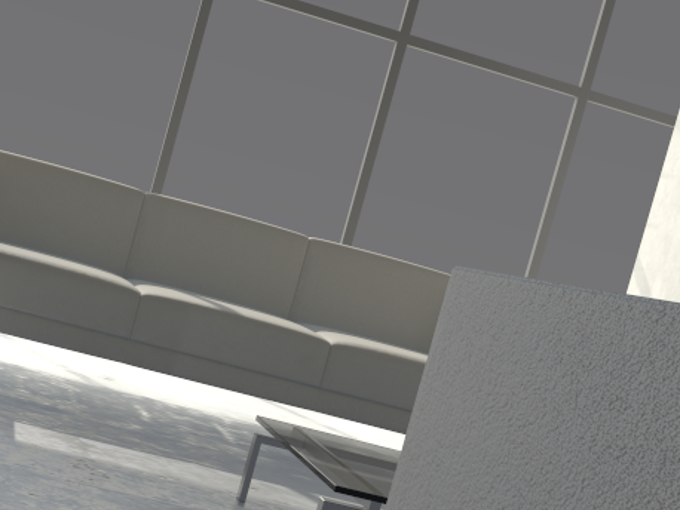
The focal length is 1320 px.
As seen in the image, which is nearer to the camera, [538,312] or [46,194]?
[538,312]

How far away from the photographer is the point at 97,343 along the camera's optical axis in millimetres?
3628

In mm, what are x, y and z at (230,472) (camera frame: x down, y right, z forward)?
(546, -273, 3274)

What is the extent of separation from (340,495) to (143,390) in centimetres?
124

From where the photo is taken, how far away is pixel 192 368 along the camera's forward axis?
3.70 meters

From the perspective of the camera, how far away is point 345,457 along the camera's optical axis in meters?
2.69

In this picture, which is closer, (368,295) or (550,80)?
(368,295)

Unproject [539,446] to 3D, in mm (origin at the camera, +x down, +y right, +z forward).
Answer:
(196, 202, 1358)

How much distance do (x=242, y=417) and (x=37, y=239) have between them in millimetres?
931

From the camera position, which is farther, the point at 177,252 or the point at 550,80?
the point at 550,80

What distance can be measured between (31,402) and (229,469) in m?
0.60

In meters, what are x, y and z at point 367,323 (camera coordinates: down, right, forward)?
(0.23, 0.09, 4.43)

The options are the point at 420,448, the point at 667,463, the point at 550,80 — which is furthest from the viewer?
the point at 550,80

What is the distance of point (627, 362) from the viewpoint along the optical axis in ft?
4.06

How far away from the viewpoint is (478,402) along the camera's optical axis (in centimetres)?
154

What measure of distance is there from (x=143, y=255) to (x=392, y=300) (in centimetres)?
85

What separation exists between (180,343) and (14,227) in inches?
32.2

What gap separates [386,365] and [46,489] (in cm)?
153

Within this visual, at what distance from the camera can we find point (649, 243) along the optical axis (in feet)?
18.4

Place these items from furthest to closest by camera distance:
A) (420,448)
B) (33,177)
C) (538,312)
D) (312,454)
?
(33,177)
(312,454)
(420,448)
(538,312)

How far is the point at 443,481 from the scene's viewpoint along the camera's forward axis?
62.1 inches

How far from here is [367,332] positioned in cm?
444

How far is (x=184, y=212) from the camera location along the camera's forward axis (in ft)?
14.0
